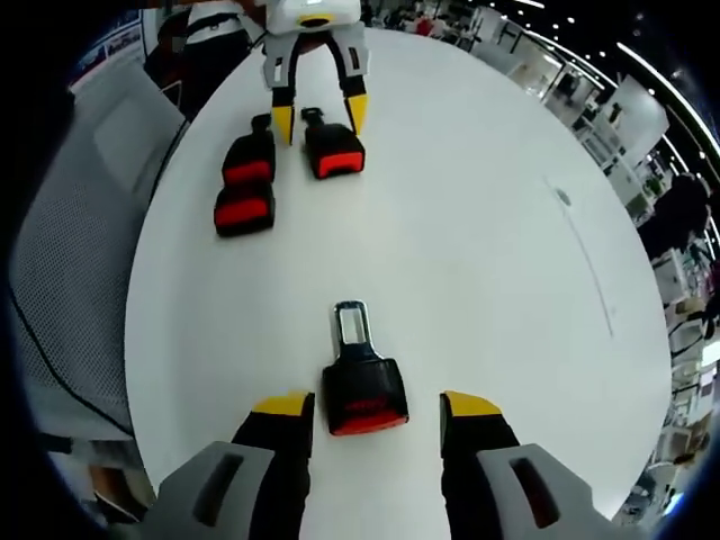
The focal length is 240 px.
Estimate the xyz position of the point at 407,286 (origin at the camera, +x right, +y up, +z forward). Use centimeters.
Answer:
(3.3, -0.7, 19.6)

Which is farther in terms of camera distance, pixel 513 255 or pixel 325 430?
pixel 513 255

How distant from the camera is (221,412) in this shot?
0.442 feet

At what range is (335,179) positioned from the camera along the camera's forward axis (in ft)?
0.756

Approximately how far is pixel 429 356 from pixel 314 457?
11.9cm

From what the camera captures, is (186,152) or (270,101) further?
(270,101)

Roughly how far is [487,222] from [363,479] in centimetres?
27.8

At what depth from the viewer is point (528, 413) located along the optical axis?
165 millimetres

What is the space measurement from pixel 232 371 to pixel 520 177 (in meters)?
0.440

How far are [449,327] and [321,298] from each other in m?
0.107

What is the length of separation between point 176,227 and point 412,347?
0.256 m

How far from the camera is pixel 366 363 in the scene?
0.471ft

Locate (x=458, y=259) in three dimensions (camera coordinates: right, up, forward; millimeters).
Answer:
(86, 18, 215)

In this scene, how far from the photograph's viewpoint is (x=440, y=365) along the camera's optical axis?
175mm

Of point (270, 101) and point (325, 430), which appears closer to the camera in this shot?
point (325, 430)

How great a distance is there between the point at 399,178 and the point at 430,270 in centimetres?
11.2

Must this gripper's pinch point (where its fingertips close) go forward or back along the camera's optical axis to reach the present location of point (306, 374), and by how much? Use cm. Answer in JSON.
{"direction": "forward", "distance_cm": 3.3}

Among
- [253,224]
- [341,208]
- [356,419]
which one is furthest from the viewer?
[341,208]

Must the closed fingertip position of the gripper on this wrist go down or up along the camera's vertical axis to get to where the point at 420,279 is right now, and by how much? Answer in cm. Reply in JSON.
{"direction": "up", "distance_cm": 6.1}

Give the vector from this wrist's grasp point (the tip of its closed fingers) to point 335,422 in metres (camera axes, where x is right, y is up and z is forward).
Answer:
(-0.024, -0.029, 0.004)

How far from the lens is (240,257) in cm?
18.4

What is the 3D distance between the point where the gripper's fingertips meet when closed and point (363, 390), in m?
0.013

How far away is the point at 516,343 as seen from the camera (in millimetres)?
191

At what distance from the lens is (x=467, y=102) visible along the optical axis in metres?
0.387

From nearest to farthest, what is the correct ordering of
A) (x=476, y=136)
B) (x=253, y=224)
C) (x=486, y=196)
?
(x=253, y=224), (x=486, y=196), (x=476, y=136)

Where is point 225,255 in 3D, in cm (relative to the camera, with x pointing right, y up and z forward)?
(-12.5, 2.0, 18.3)

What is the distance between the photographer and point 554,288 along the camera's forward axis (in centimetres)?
22.4
